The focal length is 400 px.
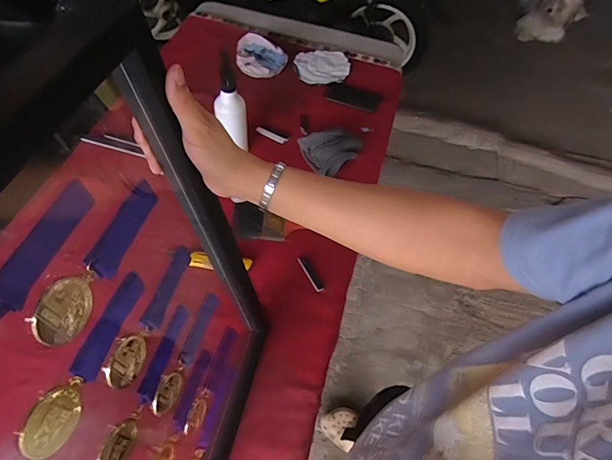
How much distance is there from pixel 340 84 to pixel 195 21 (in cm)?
52.1

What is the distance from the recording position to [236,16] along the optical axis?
53.95 inches

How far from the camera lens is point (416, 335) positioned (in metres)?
1.52

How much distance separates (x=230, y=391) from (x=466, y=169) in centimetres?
179.8

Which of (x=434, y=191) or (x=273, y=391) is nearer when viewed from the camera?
(x=273, y=391)

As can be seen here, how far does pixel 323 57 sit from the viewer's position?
1229mm

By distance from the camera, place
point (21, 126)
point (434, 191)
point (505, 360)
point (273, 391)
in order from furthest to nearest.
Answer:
1. point (434, 191)
2. point (21, 126)
3. point (273, 391)
4. point (505, 360)

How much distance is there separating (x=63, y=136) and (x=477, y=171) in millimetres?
1870

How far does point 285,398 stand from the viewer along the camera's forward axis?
0.67m

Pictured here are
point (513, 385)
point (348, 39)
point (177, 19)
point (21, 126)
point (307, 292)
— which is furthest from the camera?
point (177, 19)

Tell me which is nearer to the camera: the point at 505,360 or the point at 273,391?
the point at 505,360

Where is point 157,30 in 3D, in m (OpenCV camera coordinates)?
(-0.855, -1.146, 2.311)

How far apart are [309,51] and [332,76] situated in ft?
0.48

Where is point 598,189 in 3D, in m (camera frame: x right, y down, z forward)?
(1.473, -0.203, 2.030)

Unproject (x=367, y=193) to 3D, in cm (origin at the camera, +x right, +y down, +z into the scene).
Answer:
(6.1, -3.6, 40.0)

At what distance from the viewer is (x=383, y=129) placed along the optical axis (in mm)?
1068

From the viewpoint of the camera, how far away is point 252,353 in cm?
68.0

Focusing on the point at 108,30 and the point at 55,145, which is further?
the point at 55,145

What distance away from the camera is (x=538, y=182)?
2.03 metres

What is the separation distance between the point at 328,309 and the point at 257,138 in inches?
19.55

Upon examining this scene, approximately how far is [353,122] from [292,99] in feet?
0.63

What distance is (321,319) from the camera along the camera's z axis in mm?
761

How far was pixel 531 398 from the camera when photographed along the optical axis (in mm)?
306
